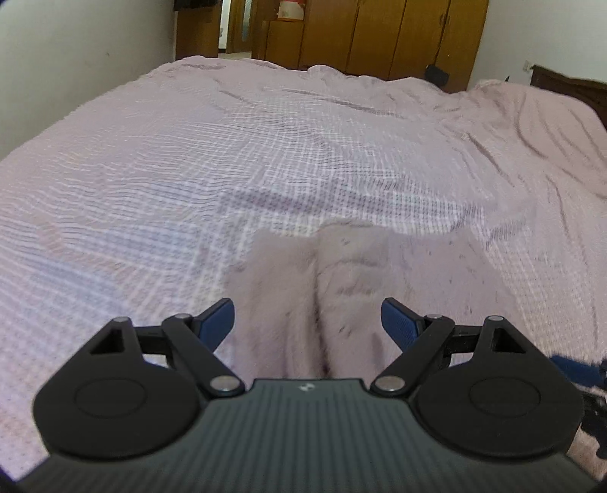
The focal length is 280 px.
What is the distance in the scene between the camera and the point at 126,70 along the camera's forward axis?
5.528ft

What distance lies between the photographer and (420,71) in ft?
7.353

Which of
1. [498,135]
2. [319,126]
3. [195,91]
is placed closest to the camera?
[319,126]

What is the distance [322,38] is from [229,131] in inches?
89.70

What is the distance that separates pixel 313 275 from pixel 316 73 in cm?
106.3

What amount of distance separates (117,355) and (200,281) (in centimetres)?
16.1

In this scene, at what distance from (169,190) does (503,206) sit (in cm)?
51.5

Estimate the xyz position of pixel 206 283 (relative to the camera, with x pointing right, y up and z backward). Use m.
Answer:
(-0.082, -0.037, -0.218)

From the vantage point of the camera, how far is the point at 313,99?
698 millimetres

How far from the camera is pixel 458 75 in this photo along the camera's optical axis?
2.245 m

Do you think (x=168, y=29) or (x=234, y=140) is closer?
(x=234, y=140)

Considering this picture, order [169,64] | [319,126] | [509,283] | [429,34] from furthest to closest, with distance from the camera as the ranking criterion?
[429,34] > [169,64] > [319,126] > [509,283]

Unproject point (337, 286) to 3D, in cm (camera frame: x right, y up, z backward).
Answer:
(2.5, -3.9, -23.2)

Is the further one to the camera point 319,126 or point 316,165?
point 319,126

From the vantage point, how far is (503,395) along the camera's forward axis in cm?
4.7

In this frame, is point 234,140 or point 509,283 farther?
point 234,140

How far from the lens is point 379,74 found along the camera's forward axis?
2280 millimetres

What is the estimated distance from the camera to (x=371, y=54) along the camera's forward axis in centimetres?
213.9

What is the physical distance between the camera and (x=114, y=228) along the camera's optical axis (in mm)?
233

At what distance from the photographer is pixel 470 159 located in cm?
56.0

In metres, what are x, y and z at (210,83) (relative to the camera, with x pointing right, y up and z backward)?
(-0.293, 0.468, -0.722)

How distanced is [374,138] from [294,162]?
0.791ft

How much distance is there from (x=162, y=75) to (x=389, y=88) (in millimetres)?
918
